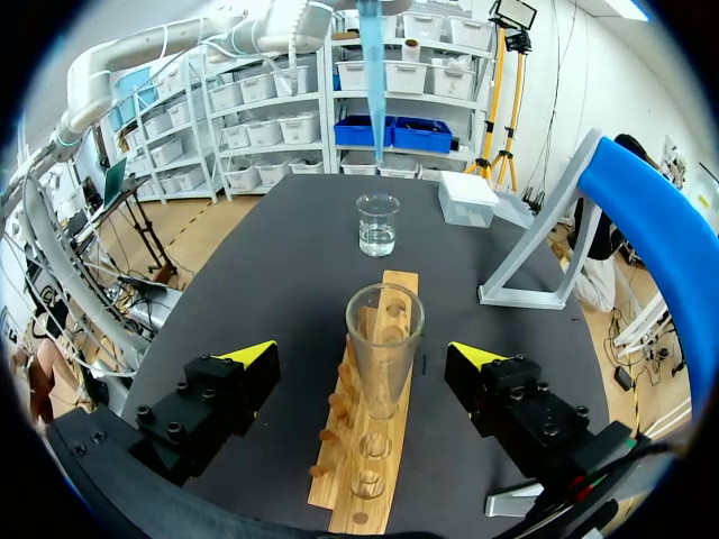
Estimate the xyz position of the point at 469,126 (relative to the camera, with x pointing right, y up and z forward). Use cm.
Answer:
(95.4, 123.8, 175.0)

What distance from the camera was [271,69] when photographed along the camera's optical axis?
61.95 inches

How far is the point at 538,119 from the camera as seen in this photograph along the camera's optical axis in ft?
4.802

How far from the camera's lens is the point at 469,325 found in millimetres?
285

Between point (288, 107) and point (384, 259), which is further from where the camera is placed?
point (288, 107)

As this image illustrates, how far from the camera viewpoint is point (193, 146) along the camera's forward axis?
2220 millimetres

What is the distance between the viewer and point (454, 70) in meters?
1.068

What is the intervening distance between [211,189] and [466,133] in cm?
264.7

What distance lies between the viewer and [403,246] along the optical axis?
403mm

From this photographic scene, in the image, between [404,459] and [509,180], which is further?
[509,180]

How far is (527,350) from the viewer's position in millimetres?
245

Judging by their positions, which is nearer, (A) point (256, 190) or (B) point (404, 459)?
(B) point (404, 459)

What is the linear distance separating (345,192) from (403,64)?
123.1cm

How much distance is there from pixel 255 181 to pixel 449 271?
7.187 feet

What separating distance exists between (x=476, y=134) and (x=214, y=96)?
2.385m

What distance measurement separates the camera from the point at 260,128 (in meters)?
1.605

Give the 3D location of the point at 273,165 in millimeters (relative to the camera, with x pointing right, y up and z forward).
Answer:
(-806, 860, 1879)
